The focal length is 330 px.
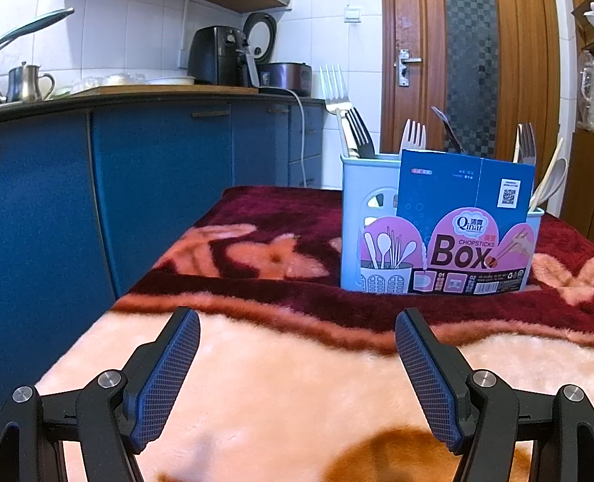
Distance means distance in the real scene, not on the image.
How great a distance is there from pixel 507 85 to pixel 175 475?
1.62 meters

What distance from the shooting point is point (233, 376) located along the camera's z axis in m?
0.18

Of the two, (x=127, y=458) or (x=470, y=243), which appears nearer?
(x=127, y=458)

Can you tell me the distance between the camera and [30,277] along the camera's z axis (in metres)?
0.44

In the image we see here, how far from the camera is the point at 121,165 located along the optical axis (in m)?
0.59

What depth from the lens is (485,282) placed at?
0.820 ft

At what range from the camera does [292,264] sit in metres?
0.33

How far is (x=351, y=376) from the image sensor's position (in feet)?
0.59

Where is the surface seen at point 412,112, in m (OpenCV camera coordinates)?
(0.520, -0.575, 1.349)

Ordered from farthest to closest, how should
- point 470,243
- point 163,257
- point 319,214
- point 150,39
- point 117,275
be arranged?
point 150,39 > point 117,275 > point 319,214 > point 163,257 > point 470,243

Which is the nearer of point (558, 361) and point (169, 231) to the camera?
point (558, 361)

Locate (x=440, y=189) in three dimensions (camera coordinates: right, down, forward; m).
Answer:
(0.107, -0.038, 0.229)

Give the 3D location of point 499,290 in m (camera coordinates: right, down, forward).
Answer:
(0.182, 0.047, 0.256)

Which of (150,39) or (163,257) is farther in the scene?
(150,39)

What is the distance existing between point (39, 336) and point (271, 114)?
38.21 inches

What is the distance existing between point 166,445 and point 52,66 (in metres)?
1.13

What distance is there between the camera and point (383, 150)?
4.807 feet

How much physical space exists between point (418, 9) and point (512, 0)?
1.539 feet

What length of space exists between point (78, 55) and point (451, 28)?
1.50m

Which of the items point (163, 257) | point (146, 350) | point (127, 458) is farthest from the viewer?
point (163, 257)

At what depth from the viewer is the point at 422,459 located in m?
0.12

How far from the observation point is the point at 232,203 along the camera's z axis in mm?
488

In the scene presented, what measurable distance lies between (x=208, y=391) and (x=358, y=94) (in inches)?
60.46
